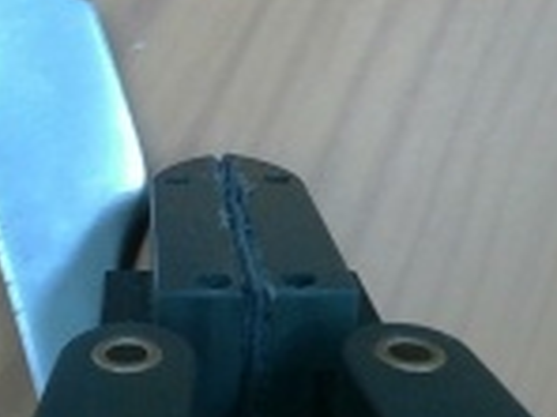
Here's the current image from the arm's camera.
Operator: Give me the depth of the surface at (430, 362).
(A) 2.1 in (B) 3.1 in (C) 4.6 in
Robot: B
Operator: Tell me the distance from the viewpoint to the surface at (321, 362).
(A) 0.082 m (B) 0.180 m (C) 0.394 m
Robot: A
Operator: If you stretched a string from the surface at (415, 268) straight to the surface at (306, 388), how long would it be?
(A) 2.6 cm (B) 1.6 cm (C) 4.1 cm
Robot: C
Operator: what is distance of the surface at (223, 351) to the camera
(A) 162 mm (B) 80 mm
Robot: B
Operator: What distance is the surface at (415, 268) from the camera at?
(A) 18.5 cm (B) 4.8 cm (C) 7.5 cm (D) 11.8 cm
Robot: D
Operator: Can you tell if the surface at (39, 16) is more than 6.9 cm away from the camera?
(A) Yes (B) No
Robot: A
